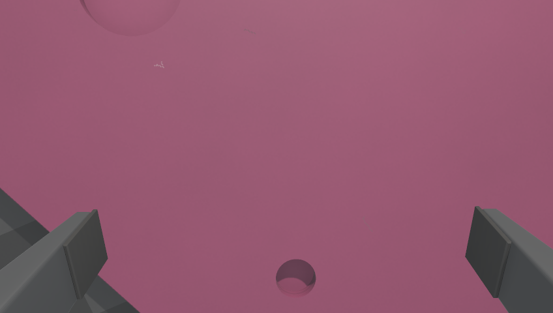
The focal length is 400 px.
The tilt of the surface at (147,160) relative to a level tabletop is 0°.
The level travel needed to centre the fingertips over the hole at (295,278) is 0.023 m.
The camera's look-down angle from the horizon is 84°.
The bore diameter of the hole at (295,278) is 0.013 m.
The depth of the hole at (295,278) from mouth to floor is 0.005 m.
